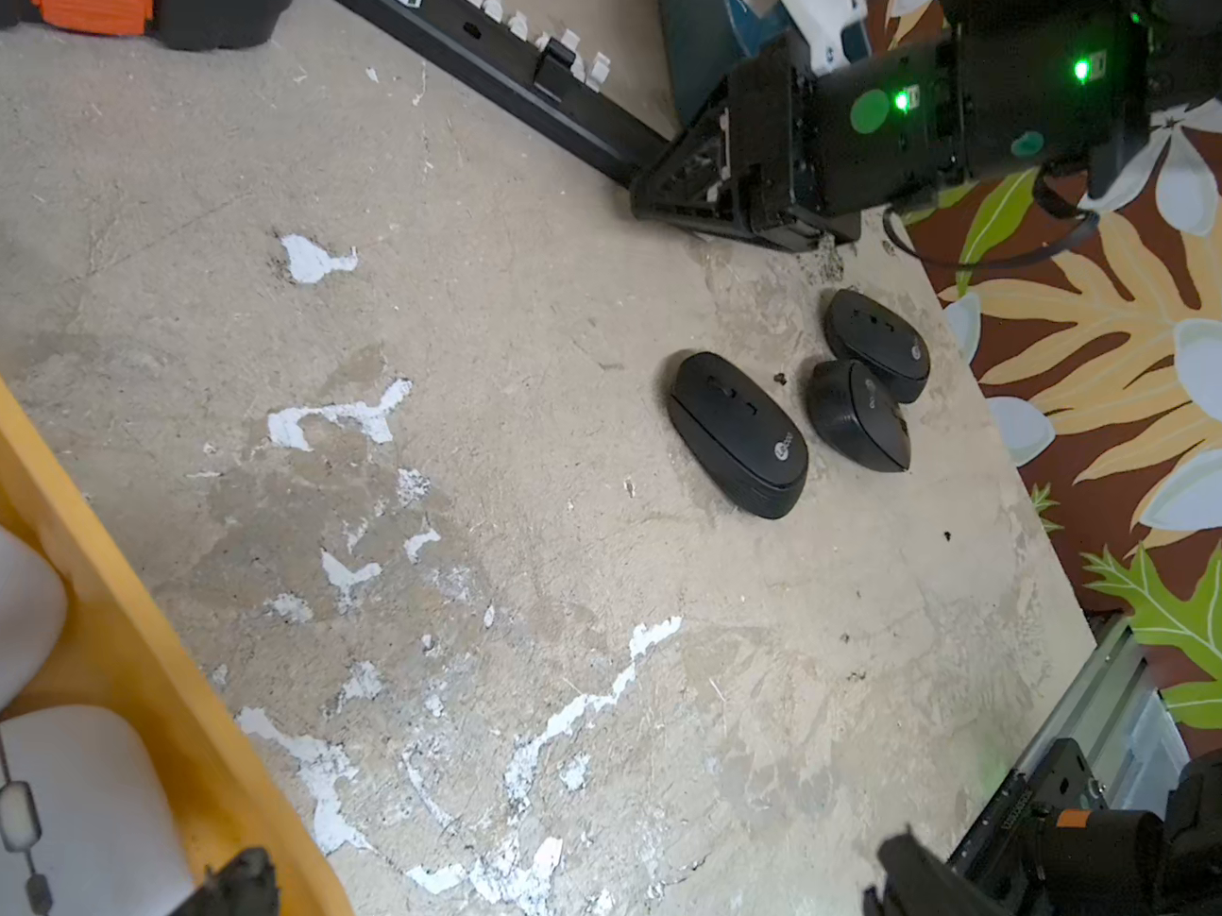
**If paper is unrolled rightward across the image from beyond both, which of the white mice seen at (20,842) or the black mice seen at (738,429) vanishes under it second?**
the black mice

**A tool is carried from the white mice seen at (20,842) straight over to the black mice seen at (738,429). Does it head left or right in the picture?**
right

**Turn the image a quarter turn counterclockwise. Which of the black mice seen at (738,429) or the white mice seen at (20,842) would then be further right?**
the white mice

